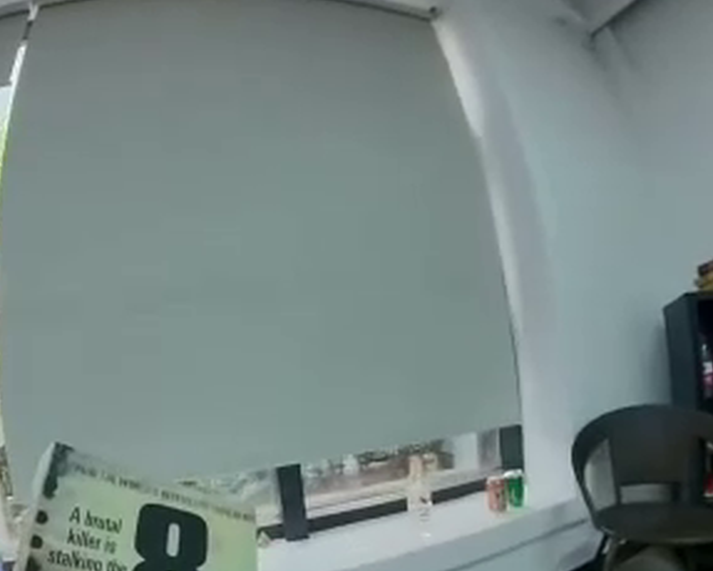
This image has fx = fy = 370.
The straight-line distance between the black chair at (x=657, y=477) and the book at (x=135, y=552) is 146 cm.
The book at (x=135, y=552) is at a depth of 16 cm.
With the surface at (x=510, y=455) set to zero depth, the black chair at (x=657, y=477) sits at -37 cm.
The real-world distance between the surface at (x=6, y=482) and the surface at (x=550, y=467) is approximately 191 cm.
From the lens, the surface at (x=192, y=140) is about 120 cm away.
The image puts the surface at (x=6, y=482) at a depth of 81 cm.
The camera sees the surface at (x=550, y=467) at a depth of 116 cm.
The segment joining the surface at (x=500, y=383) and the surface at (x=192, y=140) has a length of 135 cm.
